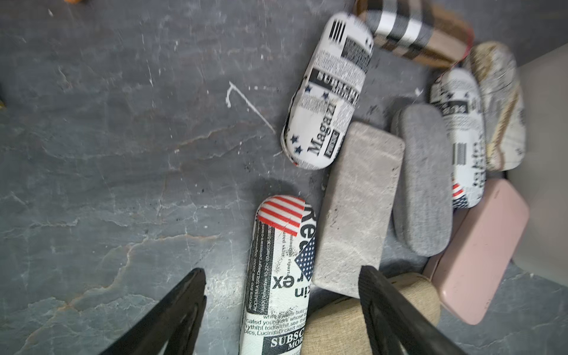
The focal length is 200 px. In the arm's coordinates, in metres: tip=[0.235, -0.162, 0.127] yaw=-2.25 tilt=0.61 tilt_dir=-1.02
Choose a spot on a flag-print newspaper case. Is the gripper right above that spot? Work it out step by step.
Flag-print newspaper case: at (281, 259)
Where the gripper would land: (262, 241)
Gap right in the picture ~ 0.017 m
Gap up in the picture ~ -0.016 m
Picture right, in the arm's axes = (cos(yaw), sin(yaw)) = (cos(-2.25), sin(-2.25)) = (-0.628, -0.778)
Picture up, in the arm's axes = (-sin(yaw), cos(yaw)) = (0.778, -0.628)
Move = gap right * picture right + gap up * picture up = 0.017 * (-0.628, -0.778) + (-0.016) * (0.778, -0.628) = (-0.023, -0.003) m
Goal = tip + move = (0.235, -0.162) + (-0.023, -0.003) = (0.212, -0.165) m
Distance to move = sqrt((-0.023)**2 + (-0.003)**2) = 0.023 m
Lined up (within 0.02 m)? 0.023 >= 0.02, so no
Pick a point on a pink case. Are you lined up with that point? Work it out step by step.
Pink case: at (464, 271)
Where the gripper would land: (262, 241)
Gap right in the picture ~ 0.230 m
Gap up in the picture ~ -0.047 m
Picture right, in the arm's axes = (cos(yaw), sin(yaw)) = (cos(-2.25), sin(-2.25)) = (-0.628, -0.778)
Picture up, in the arm's axes = (-sin(yaw), cos(yaw)) = (0.778, -0.628)
Move = gap right * picture right + gap up * picture up = 0.230 * (-0.628, -0.778) + (-0.047) * (0.778, -0.628) = (-0.181, -0.149) m
Goal = tip + move = (0.235, -0.162) + (-0.181, -0.149) = (0.054, -0.311) m
Distance to move = sqrt((-0.181)**2 + (-0.149)**2) = 0.234 m
Lined up (within 0.02 m)? 0.234 >= 0.02, so no
